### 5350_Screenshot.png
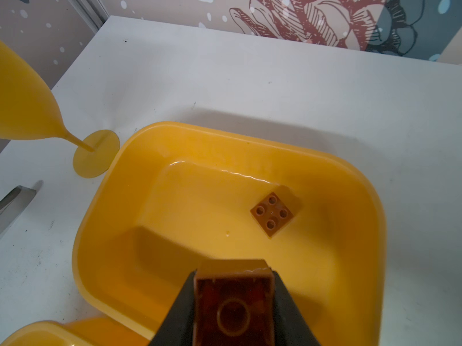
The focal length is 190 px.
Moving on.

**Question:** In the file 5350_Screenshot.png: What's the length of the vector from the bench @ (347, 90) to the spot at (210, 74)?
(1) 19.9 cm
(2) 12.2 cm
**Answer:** 1

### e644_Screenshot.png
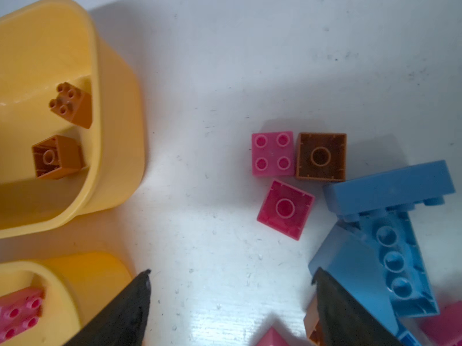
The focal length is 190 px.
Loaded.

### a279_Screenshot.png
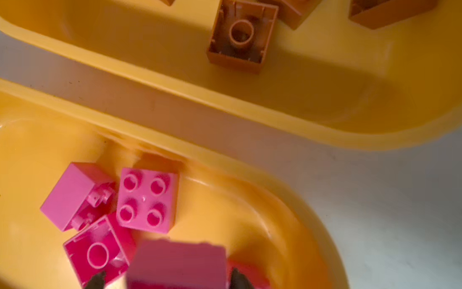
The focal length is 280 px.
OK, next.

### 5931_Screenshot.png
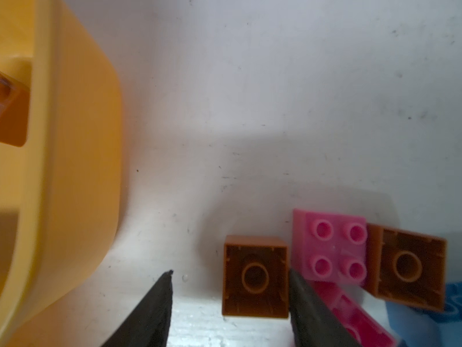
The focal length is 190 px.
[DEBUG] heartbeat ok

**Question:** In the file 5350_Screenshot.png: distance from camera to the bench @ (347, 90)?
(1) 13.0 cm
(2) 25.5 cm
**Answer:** 2

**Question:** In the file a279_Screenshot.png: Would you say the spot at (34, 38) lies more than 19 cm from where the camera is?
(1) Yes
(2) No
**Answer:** 2

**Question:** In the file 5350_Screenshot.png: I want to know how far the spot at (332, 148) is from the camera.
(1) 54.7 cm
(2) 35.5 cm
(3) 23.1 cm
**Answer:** 3

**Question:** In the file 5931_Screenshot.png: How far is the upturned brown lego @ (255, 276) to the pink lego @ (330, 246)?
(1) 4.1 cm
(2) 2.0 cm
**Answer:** 1

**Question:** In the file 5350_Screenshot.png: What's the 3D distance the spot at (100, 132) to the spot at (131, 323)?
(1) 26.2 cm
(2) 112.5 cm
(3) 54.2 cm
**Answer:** 1

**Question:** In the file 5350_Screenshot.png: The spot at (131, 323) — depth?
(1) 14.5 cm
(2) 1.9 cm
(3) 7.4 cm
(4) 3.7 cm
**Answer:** 1

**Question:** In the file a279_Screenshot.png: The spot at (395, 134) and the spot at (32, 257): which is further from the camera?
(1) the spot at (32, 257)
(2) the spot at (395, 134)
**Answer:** 1

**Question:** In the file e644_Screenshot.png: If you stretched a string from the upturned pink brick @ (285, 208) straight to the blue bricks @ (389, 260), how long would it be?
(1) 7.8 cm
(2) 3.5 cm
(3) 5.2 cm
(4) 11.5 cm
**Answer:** 1

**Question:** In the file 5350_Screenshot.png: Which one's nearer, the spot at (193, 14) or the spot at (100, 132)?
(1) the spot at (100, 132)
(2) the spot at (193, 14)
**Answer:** 1

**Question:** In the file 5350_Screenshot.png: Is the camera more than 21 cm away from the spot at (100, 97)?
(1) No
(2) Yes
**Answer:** 2

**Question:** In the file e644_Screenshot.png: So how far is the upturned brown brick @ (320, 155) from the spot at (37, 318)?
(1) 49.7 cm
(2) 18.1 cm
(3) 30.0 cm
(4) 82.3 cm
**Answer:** 3

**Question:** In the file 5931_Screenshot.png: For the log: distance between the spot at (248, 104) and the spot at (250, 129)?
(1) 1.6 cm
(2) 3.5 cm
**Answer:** 1

